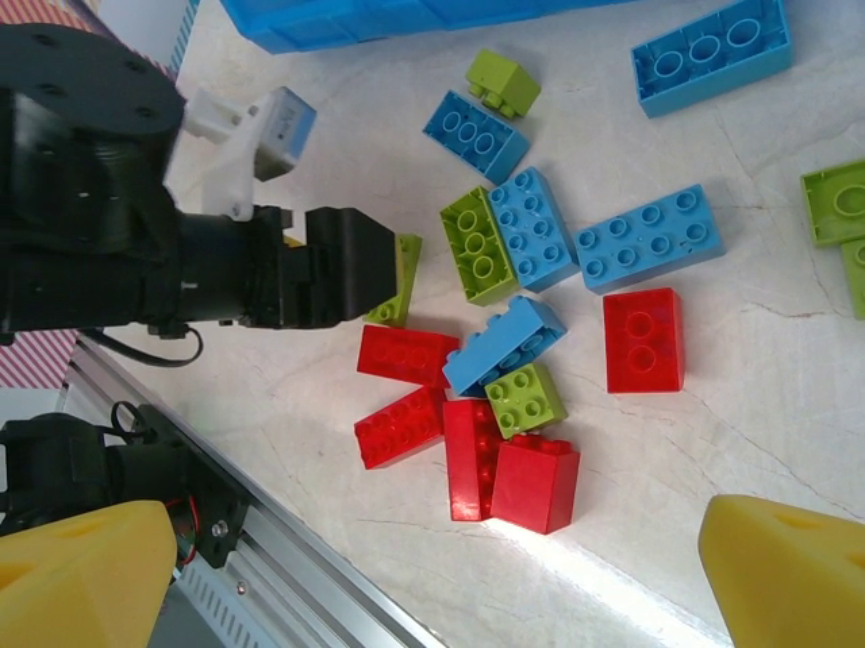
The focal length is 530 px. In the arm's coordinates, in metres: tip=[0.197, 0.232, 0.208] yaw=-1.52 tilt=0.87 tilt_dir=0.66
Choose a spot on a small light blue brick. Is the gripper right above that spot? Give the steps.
Small light blue brick: at (521, 334)
Going straight down, the gripper lands at: (670, 472)
Gap right in the picture ≈ -0.059 m
Gap up in the picture ≈ 0.069 m
Picture right, in the arm's axes = (cos(yaw), sin(yaw)) = (cos(-1.52), sin(-1.52)) = (0.051, -0.999)
Picture up, in the arm's axes = (-sin(yaw), cos(yaw)) = (0.999, 0.051)
Move = gap right × picture right + gap up × picture up = -0.059 × (0.051, -0.999) + 0.069 × (0.999, 0.051) = (0.066, 0.062) m
Goal = tip + move = (0.197, 0.232) + (0.066, 0.062) = (0.263, 0.294) m
Length of the move = √(0.066² + 0.062²) = 0.091 m
Lined up (within 0.02 m)? 0.091 ≥ 0.02, so no
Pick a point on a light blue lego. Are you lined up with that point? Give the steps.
Light blue lego: at (737, 46)
Going straight down, the gripper lands at: (670, 472)
Gap right in the picture ≈ 0.055 m
Gap up in the picture ≈ 0.188 m
Picture right, in the arm's axes = (cos(yaw), sin(yaw)) = (cos(-1.52), sin(-1.52)) = (0.051, -0.999)
Picture up, in the arm's axes = (-sin(yaw), cos(yaw)) = (0.999, 0.051)
Move = gap right × picture right + gap up × picture up = 0.055 × (0.051, -0.999) + 0.188 × (0.999, 0.051) = (0.191, -0.045) m
Goal = tip + move = (0.197, 0.232) + (0.191, -0.045) = (0.388, 0.187) m
Length of the move = √(0.191² + (-0.045)²) = 0.196 m
Lined up (within 0.02 m)? 0.196 ≥ 0.02, so no
